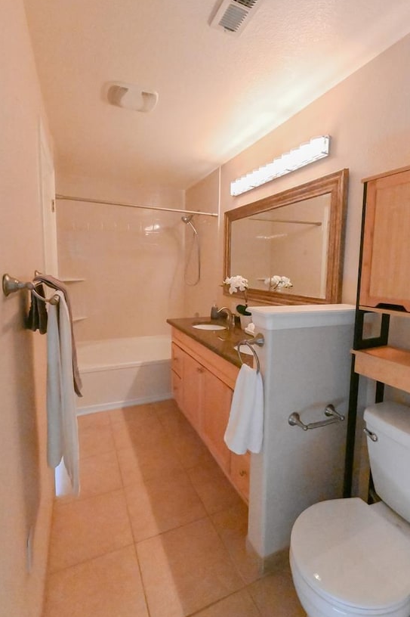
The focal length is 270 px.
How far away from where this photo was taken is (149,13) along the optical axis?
107 cm

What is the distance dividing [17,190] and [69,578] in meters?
1.63

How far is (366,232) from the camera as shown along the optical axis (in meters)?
1.07

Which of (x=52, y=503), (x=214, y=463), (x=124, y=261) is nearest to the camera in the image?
(x=52, y=503)

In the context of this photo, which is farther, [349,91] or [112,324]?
[112,324]

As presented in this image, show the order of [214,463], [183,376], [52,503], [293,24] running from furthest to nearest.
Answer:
[183,376]
[214,463]
[52,503]
[293,24]

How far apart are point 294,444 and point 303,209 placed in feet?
4.43

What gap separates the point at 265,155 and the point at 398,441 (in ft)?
6.40

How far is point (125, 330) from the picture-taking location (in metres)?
3.56

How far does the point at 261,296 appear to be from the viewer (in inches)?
83.5

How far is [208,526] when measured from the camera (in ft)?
4.93

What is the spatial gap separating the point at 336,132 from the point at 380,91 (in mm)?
252

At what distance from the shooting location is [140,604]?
117cm

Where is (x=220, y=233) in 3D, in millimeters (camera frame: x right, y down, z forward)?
(159, -765, 2694)

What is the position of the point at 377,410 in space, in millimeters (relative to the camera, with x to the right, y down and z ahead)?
(736, 432, 1136)

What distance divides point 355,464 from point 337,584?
73 cm

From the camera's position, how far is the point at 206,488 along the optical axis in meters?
1.76

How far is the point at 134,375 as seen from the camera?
2.77 metres

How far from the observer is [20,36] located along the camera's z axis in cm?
100

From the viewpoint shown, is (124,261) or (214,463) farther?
(124,261)

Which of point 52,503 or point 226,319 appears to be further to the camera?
point 226,319

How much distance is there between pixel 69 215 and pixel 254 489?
10.5 ft

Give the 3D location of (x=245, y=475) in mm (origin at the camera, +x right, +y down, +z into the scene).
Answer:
(218, 884, 1470)
